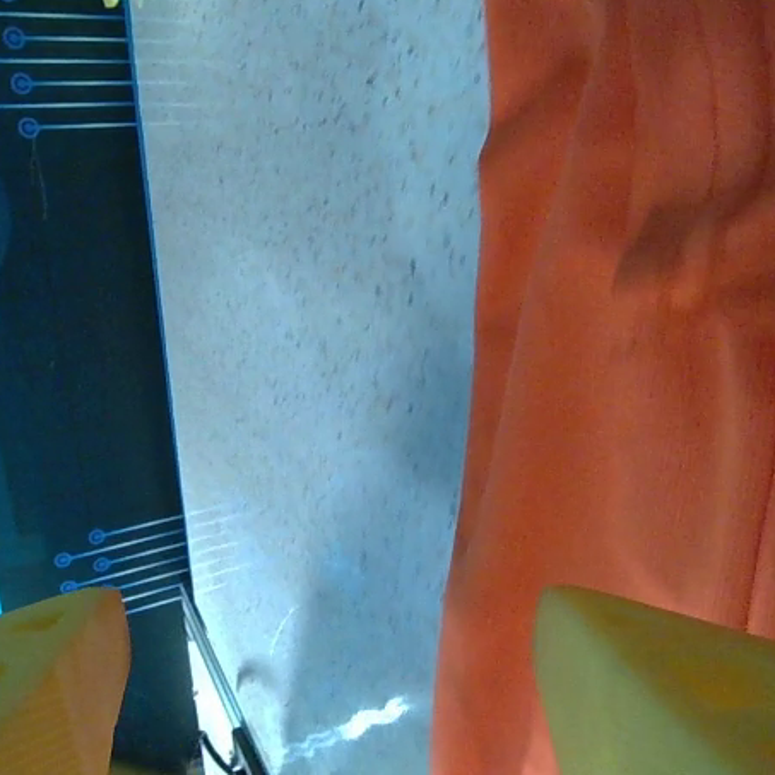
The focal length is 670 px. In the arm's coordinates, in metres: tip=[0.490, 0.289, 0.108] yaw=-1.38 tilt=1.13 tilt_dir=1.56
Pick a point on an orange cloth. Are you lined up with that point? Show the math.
Orange cloth: at (668, 425)
Where the gripper would land if lowered straight down: (713, 499)
Gap right in the image ≈ -0.011 m
Gap up in the image ≈ 0.011 m
Image right, in the arm's axes = (cos(yaw), sin(yaw)) = (cos(-1.38), sin(-1.38)) = (0.190, -0.982)
Image up, in the arm's axes = (-sin(yaw), cos(yaw)) = (0.982, 0.190)
Move = gap right * image right + gap up * image up = -0.011 * (0.190, -0.982) + 0.011 * (0.982, 0.190) = (0.009, 0.013) m
New position = tip + move = (0.490, 0.289) + (0.009, 0.013) = (0.499, 0.302) m
Distance to move = sqrt(0.009^2 + 0.013^2) = 0.016 m
Lined up (within 0.02 m)? 0.016 < 0.02, so yes
